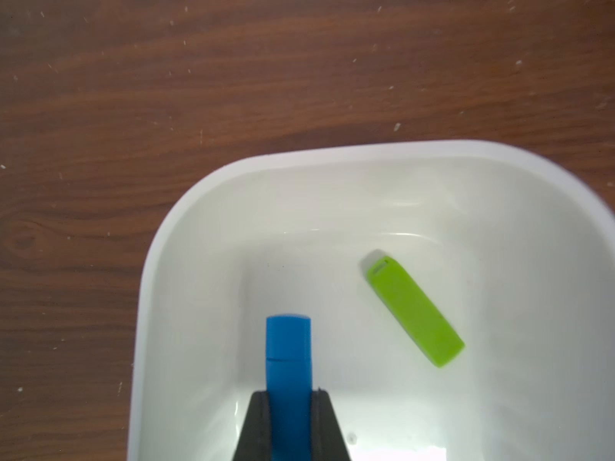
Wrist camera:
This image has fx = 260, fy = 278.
(1) Is the blue usb flash drive at pixel (289, 347) less than 5 cm away from where the picture was taken? (yes/no)
Solution: no
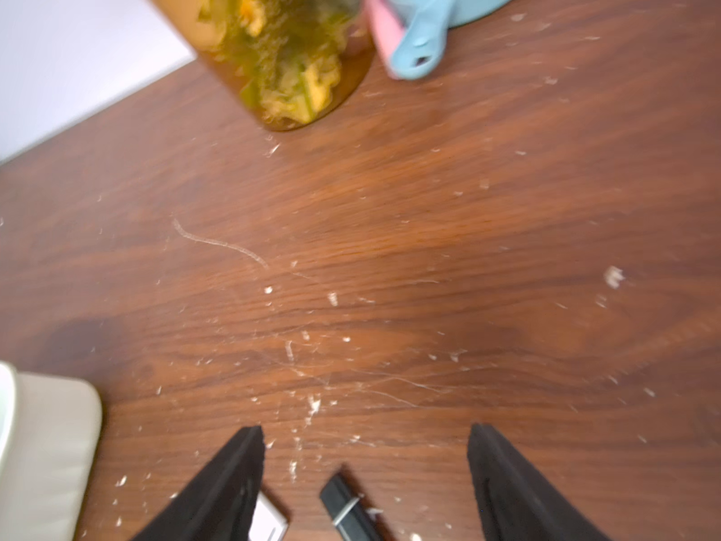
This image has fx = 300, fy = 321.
(2) Is pixel (672, 330) less than 10 cm away from where the picture was taken? (yes/no)
Solution: no
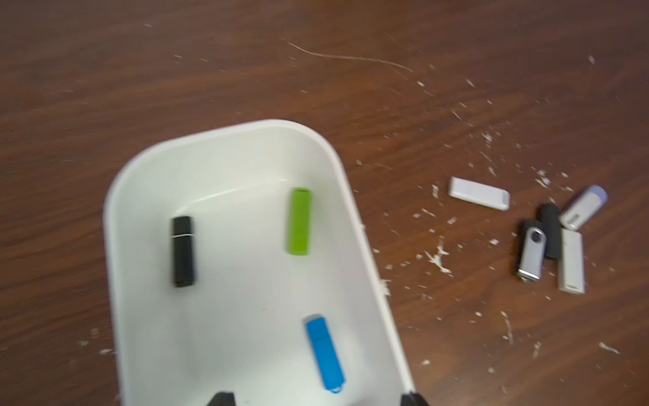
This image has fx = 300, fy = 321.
(3) Is the storage box at pixel (217, 134) less than 38 cm away from where the picture was taken? (yes/no)
Solution: yes
